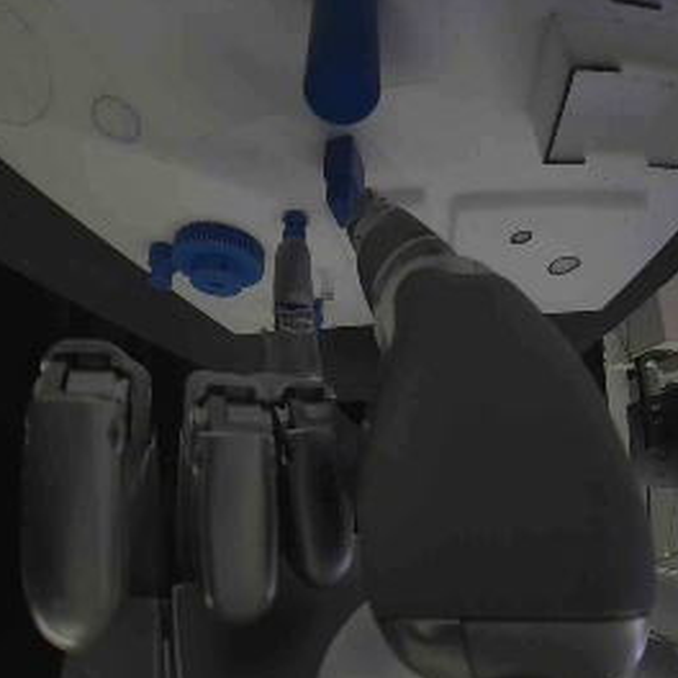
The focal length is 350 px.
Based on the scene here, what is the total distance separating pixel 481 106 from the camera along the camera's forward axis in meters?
0.12

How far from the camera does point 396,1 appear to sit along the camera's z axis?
0.08m

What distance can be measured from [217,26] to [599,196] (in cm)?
18.7

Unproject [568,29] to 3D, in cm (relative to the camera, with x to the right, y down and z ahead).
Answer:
(7.3, -8.0, 7.9)

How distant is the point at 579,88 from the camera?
10.0 centimetres

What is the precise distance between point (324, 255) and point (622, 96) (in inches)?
7.18

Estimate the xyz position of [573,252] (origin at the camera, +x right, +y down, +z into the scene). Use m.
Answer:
(0.151, -0.045, 0.188)

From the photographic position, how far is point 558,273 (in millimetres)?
212

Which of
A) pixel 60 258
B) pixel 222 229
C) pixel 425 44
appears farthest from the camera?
pixel 60 258

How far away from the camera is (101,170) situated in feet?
0.49

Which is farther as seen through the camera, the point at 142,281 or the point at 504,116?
the point at 142,281

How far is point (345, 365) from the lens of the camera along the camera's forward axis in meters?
0.50

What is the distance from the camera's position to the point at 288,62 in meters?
0.09

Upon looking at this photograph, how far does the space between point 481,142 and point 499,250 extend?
0.245 feet

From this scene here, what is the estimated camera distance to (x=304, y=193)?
0.570 feet

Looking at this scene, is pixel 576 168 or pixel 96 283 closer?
pixel 576 168

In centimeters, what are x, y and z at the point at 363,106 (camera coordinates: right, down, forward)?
(0.5, -3.9, 6.6)

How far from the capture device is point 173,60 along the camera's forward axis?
9.0 cm

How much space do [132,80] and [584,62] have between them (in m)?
0.15

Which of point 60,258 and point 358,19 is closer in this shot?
point 358,19

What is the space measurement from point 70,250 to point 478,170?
0.29 meters

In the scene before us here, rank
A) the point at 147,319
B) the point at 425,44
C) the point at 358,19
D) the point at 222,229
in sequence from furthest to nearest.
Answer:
the point at 147,319 → the point at 222,229 → the point at 425,44 → the point at 358,19

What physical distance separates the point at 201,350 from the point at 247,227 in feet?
1.00
